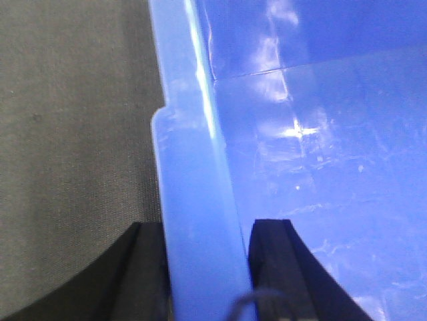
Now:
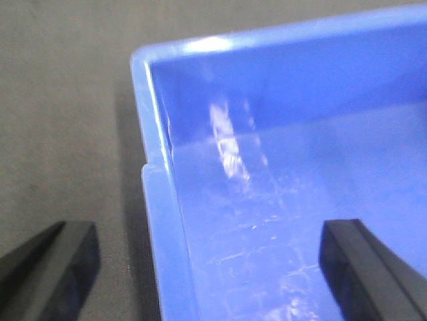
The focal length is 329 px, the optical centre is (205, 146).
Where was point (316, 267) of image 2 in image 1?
[392, 238]
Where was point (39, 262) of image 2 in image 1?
on the gripper
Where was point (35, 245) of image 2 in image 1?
on the gripper
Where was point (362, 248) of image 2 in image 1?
on the gripper
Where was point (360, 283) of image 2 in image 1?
on the gripper
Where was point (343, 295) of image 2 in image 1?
on the gripper
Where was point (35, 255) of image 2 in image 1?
on the gripper
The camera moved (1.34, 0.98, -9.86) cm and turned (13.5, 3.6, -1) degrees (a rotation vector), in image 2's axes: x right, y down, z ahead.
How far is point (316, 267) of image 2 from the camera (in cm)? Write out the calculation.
Match in image 1: (392, 238)
Lens distortion: small
Corrected for the turn = (392, 238) rotated by (-13.5, -3.6, 1) degrees = (380, 328)
Parallax in x = 380 - 316 = 64 px
Pixels from centre = 380 - 205 = 175 px
Depth = (focal length * move right - pixels from centre * move ahead) / parallax = (329 * 1.34 - 175 * (-9.86)) / 64 = (440.86 - (-1725.5)) / 64 = 2166.36 / 64 = 33.8 cm
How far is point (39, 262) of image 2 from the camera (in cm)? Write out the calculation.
Match in image 1: it moves with the camera, so can't triangulate
Depth by eye ~ 8.7 cm
